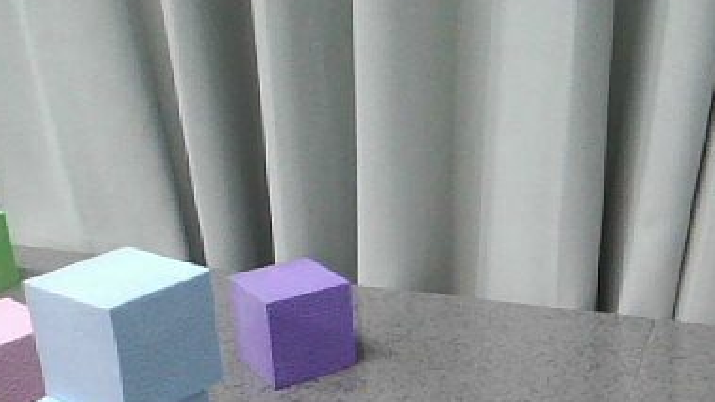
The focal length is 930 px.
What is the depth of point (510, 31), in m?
0.643
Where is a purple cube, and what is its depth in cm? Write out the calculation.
Pixel: (293, 314)
Edge pixels: (287, 262), (301, 380)
Size in pixels = √((301 − 287)² + (380 − 262)²) = 119 px
Physical size ≈ 8.0 cm
Distance from the camera = focal length × physical size / size in pixels = 930 × 8.0 / 119 = 62.5 cm
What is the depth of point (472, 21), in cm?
66.7
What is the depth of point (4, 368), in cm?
52.2
